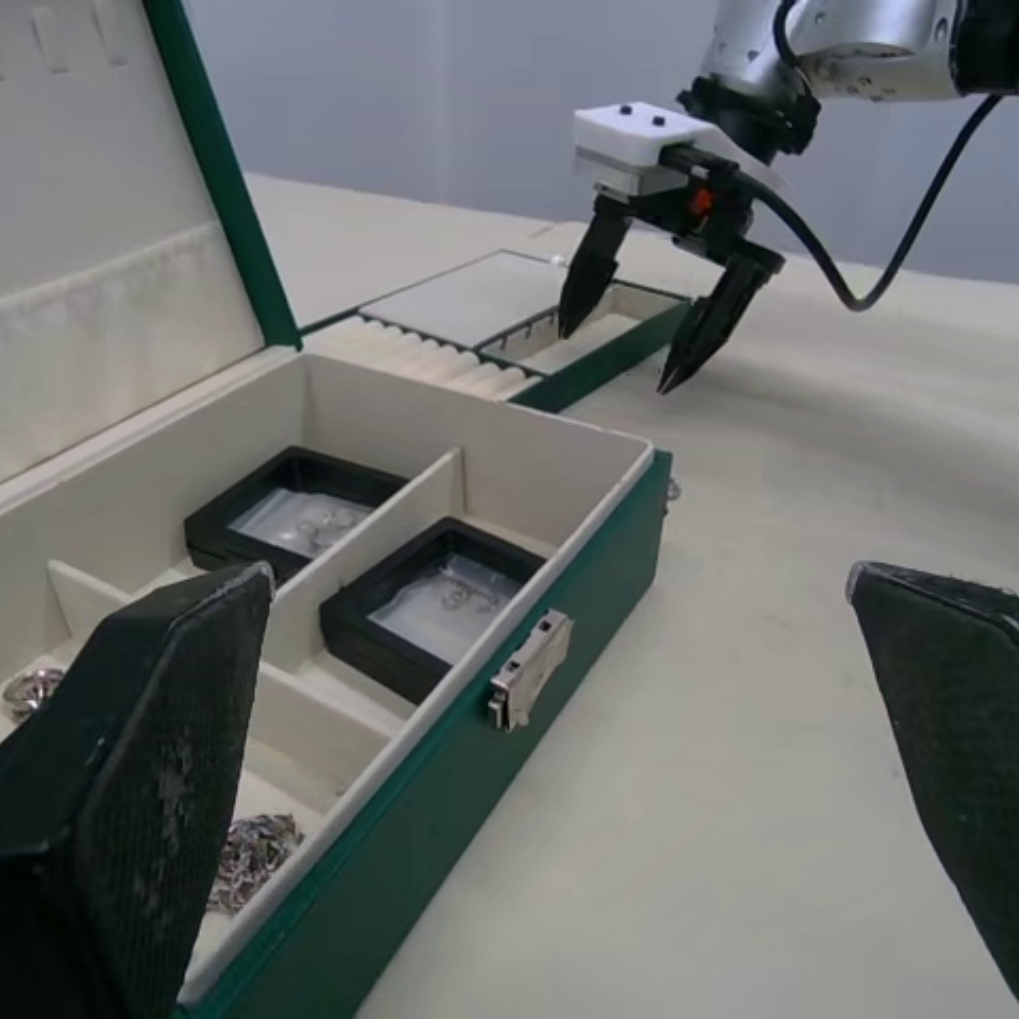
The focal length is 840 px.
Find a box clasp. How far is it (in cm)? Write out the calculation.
Pixel: (529, 667)
Opposite edges: (495, 726), (560, 615)
Size in pixels = sqrt((560 - 495)^2 + (726 - 615)^2) = 129 px
True size ≈ 3.4 cm
Distance from the camera = focal length * true size / size in pixels = 840 * 3.4 / 129 = 22.1 cm
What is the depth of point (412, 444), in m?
0.340
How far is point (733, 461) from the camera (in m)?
0.402
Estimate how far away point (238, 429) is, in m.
0.327
